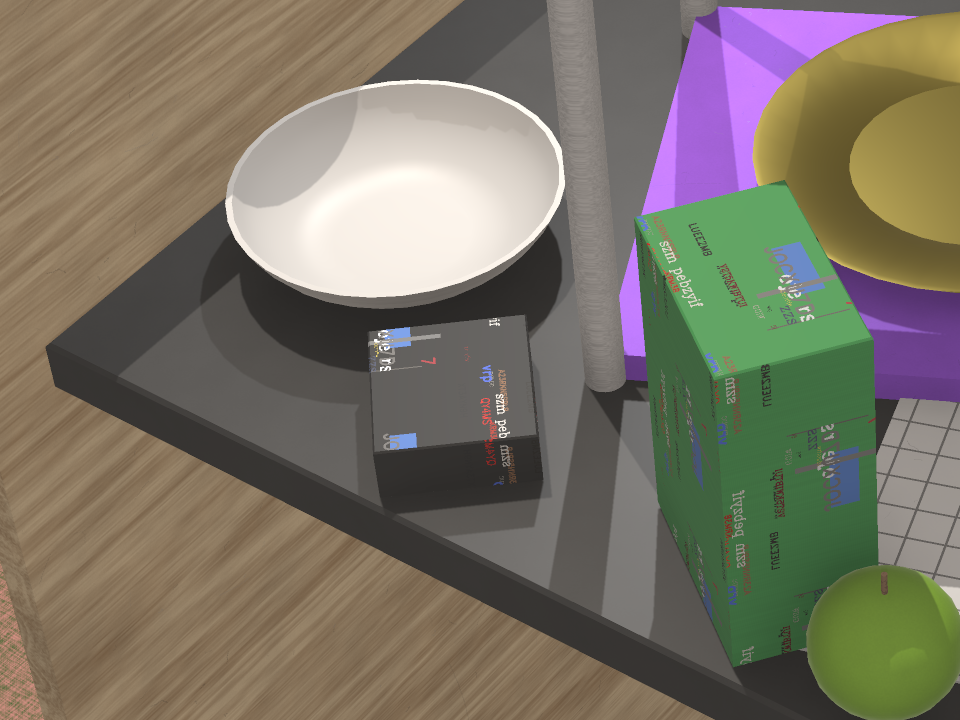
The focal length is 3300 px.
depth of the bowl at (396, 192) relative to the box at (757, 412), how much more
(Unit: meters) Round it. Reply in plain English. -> Depth-wise, the bowl at (396, 192) exceeds the box at (757, 412) by 0.3 meters.
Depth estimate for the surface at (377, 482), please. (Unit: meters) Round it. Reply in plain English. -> Looking through the camera, the surface at (377, 482) is about 1.4 meters away.
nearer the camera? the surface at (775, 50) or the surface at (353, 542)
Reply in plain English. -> Of the surface at (775, 50) and the surface at (353, 542), the shallower in depth is the surface at (775, 50).
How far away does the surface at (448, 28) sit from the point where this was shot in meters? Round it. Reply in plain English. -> The z-distance from the camera to the surface at (448, 28) is 1.7 meters.
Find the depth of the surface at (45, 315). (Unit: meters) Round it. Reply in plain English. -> In this image, the depth of the surface at (45, 315) is roughly 1.6 meters.
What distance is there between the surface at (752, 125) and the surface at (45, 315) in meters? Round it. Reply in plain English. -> The direct distance between the surface at (752, 125) and the surface at (45, 315) works out to 0.3 meters.
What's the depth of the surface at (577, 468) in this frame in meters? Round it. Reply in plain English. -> The range from the camera to the surface at (577, 468) is 1.4 meters.
